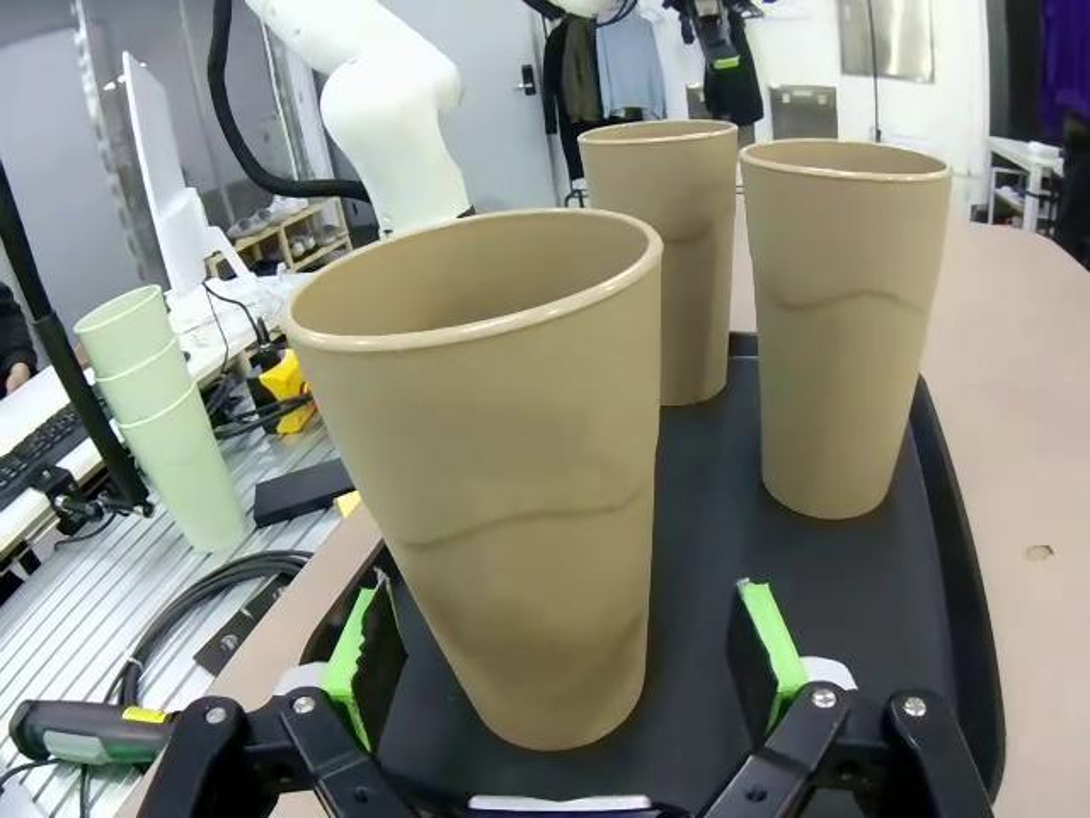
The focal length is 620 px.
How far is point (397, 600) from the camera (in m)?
0.263
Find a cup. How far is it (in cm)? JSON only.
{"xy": [479, 353], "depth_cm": 9.9}
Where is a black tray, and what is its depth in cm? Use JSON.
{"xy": [879, 592], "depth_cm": 22.1}
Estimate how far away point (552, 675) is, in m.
0.161
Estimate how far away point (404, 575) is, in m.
0.153
